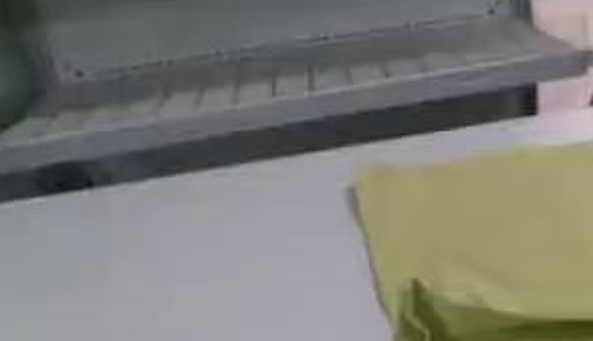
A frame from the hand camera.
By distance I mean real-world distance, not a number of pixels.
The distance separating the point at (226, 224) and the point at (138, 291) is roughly 81 millimetres.
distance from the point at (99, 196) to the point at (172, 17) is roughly 811 millimetres
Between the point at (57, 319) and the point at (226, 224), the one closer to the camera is the point at (57, 319).
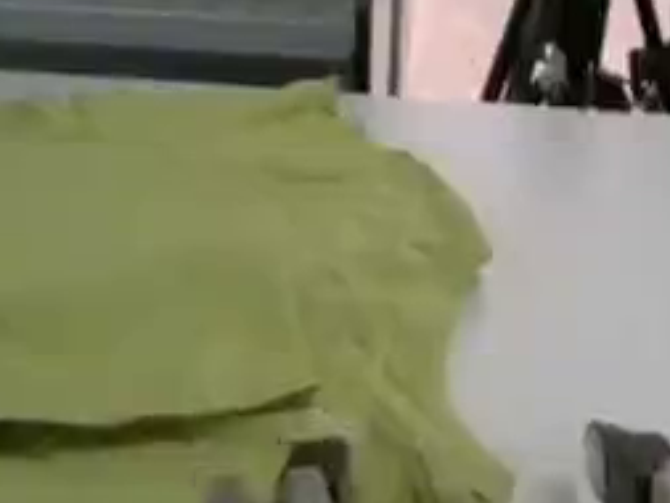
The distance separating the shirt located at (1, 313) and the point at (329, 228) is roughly 127 millimetres.
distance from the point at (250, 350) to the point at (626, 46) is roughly 1010 millimetres
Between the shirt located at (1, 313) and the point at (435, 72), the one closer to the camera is the shirt located at (1, 313).
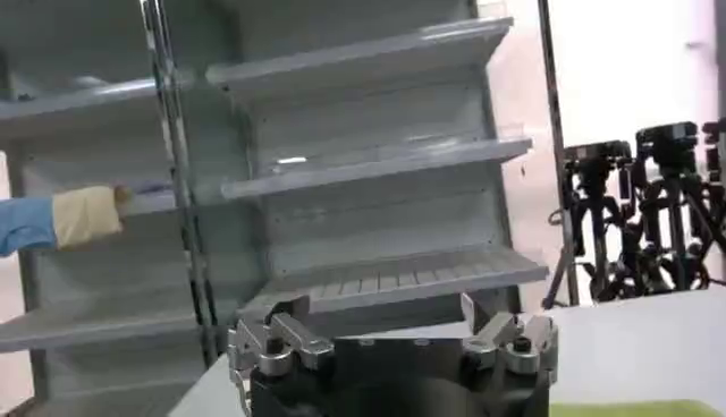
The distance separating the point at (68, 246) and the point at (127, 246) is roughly 384 millimetres.
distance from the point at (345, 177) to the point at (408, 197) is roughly 426 millimetres
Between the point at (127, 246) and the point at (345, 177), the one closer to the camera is the point at (345, 177).
